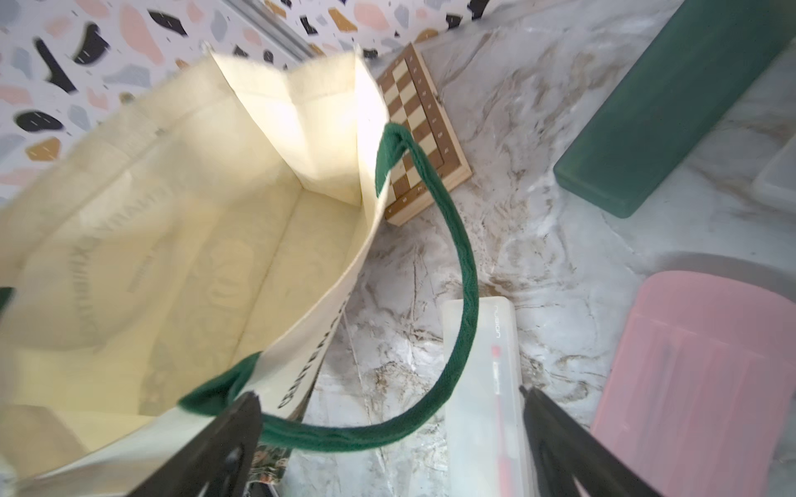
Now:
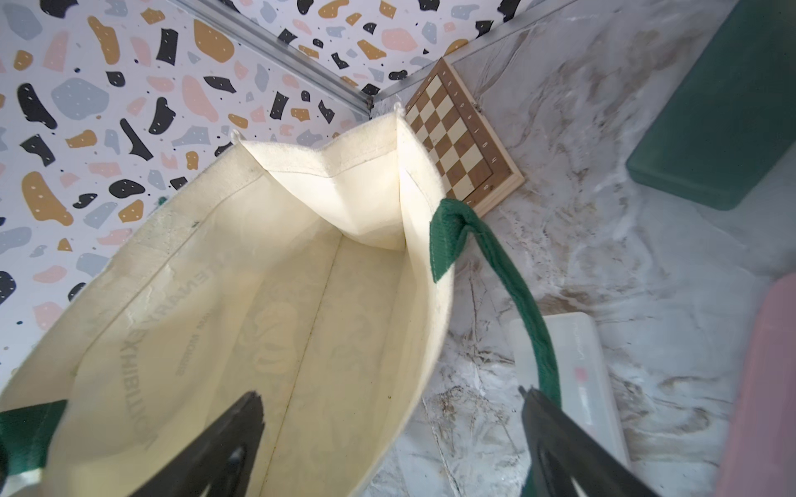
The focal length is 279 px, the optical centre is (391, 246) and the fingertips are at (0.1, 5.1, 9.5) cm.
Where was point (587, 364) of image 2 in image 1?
[502, 342]
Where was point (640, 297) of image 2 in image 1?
[551, 287]
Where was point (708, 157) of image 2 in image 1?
[613, 171]
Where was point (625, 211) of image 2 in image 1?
[549, 211]
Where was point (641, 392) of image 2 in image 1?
[542, 368]
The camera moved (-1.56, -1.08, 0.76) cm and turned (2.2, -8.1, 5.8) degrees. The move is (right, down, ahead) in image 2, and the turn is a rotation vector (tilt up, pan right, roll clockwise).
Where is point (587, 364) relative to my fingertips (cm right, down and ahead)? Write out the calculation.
Match in image 1: (502, 342)
Lens distortion: small
Without the rotation = (502, 342) rotated by (-2.2, 8.1, -5.8) degrees = (564, 347)
Disparity in x = 564 − 587 = -23 px
Pixels from centre = 564 − 391 = 173 px
Depth = (focal length × move right − pixels from centre × move ahead) / disparity = (279 × (-1.56) − 173 × 0.76) / (-23) = (-435.24 − 131.48) / (-23) = -566.72 / (-23) = 24.6 cm
Right of the camera ≈ 17.3 cm
Down from the camera ≈ 9.8 cm
Offset = (right, down, depth) − fingertips = (17.3, 9.8, 24.6) − (0.1, 5.1, 9.5) = (17.2, 4.7, 15.1) cm
Between the fingers? no
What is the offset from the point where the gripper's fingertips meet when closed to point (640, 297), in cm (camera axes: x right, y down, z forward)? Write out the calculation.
Match in image 1: (551, 287)
Lens distortion: small
Without the rotation = (551, 287) rotated by (-2.2, 8.1, -5.8) degrees = (614, 282)
Disparity in x = 614 − 640 = -26 px
Pixels from centre = 614 − 391 = 223 px
Depth = (focal length × move right − pixels from centre × move ahead) / disparity = (279 × (-1.56) − 223 × 0.76) / (-26) = (-435.24 − 169.48) / (-26) = -604.72 / (-26) = 23.3 cm
Right of the camera ≈ 20.8 cm
Down from the camera ≈ 4.0 cm
Offset = (right, down, depth) − fingertips = (20.8, 4.0, 23.3) − (0.1, 5.1, 9.5) = (20.7, -1.1, 13.8) cm
Between the fingers? no
